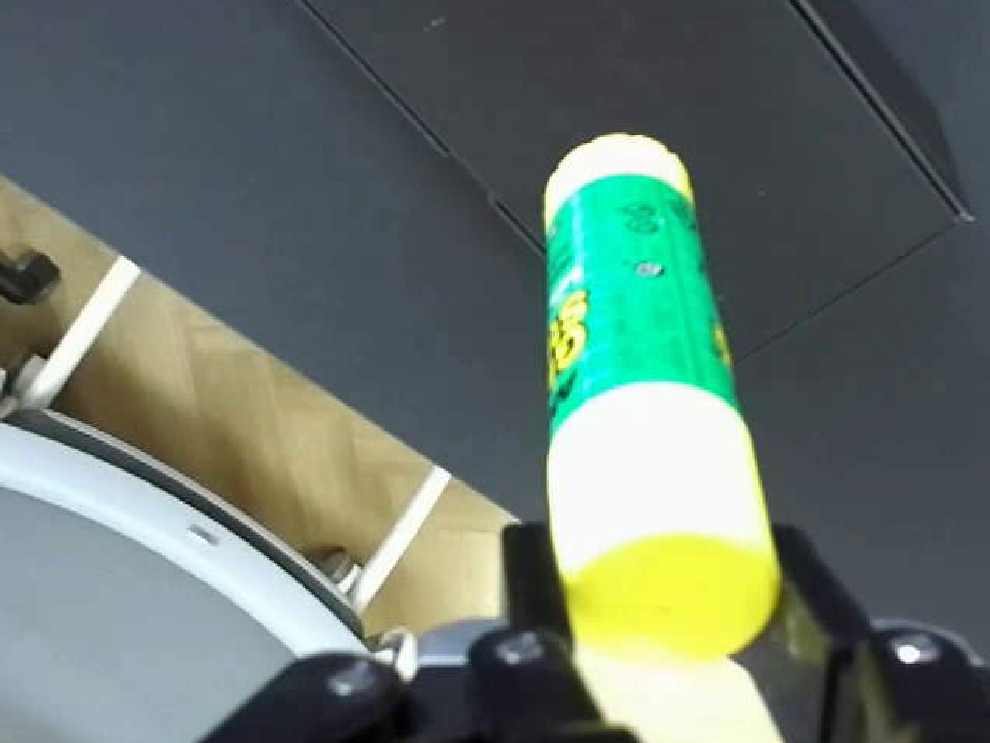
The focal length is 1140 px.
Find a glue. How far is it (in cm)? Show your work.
Pixel: (641, 313)
Endpoints: (548, 419), (734, 383)
Apparent span = √((734 − 548)² + (419 − 383)²) = 189 px
Actual span ≈ 2.9 cm
Depth = focal length × actual span ÷ apparent span = 1140 × 2.9 ÷ 189 = 17.5 cm
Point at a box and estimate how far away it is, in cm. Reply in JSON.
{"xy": [676, 95], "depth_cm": 30.5}
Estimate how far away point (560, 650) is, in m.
0.128
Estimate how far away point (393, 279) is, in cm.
45.0
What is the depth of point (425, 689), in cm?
12.8
